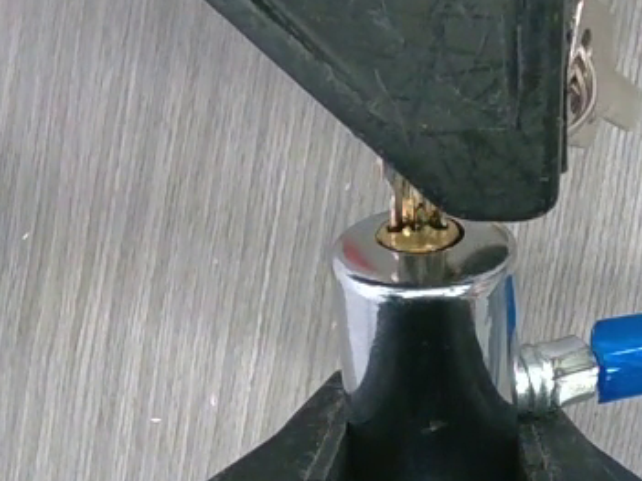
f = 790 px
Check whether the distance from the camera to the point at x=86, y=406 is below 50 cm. Yes
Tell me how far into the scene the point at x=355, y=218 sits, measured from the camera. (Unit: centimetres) 25.8 cm
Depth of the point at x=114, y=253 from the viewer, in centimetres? 30.1 cm
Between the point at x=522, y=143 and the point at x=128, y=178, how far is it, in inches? 9.4 in
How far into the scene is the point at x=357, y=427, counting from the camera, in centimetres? 10.8 cm
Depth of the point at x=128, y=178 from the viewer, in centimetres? 29.9 cm
